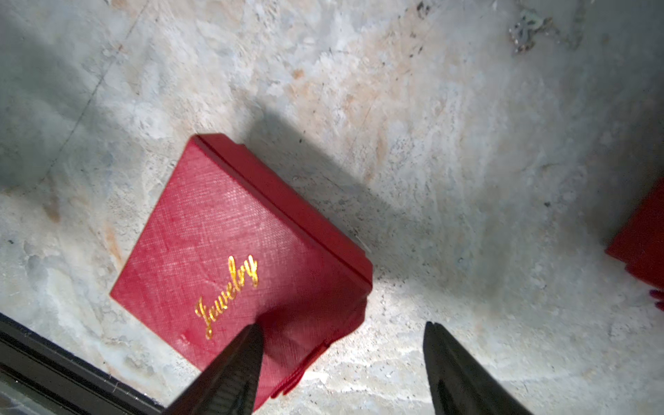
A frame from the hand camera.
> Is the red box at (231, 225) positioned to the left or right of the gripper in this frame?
left
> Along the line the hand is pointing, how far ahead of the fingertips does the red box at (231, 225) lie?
13mm
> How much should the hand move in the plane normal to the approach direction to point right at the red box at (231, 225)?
left by 41mm, then up by 42mm
